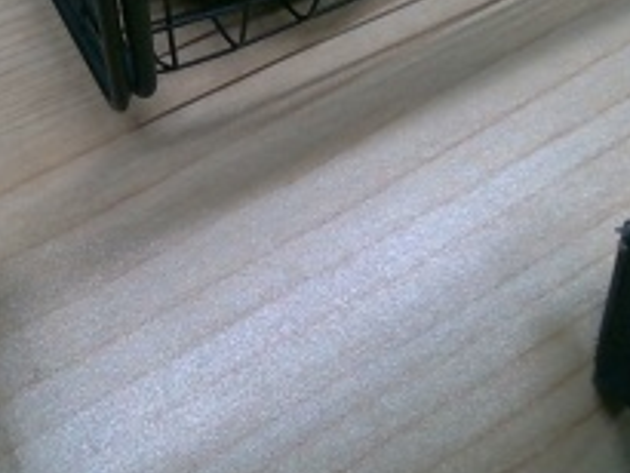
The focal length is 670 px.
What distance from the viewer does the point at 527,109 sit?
0.405ft

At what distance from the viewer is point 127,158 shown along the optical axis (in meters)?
0.108

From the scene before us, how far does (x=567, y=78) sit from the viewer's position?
5.02 inches

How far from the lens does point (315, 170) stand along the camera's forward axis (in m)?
0.112

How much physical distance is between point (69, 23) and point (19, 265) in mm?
47

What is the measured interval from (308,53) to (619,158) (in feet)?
0.182

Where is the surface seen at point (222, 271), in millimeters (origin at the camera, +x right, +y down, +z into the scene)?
(-15, 5, 103)

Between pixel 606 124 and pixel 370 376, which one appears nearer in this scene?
pixel 370 376

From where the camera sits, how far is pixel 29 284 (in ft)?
0.319

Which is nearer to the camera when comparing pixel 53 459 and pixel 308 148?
pixel 53 459

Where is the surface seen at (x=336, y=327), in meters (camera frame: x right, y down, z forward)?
(0.003, 0.013, 0.102)

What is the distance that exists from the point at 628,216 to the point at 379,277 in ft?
0.140

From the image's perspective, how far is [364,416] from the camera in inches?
3.82

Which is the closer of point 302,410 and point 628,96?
point 302,410

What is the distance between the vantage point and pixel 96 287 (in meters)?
0.098

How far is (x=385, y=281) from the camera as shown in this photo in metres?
0.106

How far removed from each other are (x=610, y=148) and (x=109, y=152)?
8.5 centimetres

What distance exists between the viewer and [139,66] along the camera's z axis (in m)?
0.094

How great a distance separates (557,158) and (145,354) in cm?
7.6

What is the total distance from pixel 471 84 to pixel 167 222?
60 millimetres

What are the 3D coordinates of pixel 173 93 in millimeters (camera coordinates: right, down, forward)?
(-25, -25, 115)
